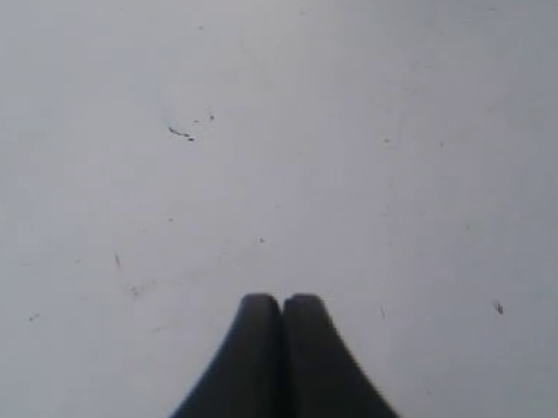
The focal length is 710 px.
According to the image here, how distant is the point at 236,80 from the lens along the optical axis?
36.7 centimetres

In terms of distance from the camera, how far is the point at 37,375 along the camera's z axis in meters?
0.26

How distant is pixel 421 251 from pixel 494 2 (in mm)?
190

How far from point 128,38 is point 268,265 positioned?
0.18m

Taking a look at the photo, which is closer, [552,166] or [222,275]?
[222,275]

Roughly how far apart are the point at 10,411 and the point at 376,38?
25.7 cm

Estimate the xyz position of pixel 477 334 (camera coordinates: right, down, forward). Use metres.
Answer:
(0.072, 0.045, 0.266)

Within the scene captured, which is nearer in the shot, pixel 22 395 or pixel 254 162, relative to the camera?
pixel 22 395

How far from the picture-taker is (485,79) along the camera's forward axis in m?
0.36

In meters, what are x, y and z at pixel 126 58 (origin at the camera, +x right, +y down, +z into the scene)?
(-0.082, -0.081, 0.380)

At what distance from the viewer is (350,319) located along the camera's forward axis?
10.62 inches

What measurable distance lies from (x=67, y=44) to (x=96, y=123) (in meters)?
0.07

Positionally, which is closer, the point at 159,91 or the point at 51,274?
the point at 51,274

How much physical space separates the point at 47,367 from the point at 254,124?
0.485 feet

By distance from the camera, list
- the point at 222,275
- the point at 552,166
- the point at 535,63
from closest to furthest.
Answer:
the point at 222,275, the point at 552,166, the point at 535,63

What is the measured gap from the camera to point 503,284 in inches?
11.08

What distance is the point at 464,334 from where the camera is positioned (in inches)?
10.46

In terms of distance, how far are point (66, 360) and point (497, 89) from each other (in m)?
0.24

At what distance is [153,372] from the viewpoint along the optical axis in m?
0.26

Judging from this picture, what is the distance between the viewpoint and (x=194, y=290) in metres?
0.28

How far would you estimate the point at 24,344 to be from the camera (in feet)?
0.86

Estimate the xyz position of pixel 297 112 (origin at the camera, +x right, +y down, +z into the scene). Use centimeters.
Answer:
(0.9, -4.7, 35.0)

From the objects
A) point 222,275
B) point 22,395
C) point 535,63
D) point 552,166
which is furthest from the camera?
point 535,63
